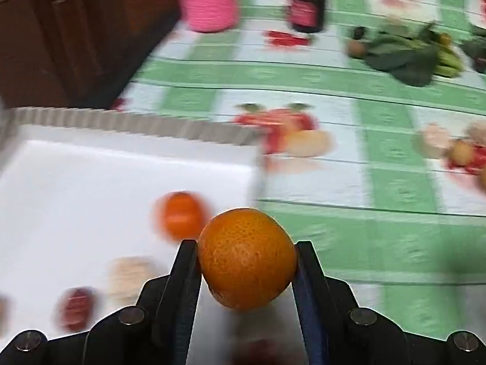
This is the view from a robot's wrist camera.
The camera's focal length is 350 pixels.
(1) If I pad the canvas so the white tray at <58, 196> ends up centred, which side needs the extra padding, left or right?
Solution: left
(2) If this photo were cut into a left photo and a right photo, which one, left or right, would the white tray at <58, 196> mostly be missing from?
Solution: right
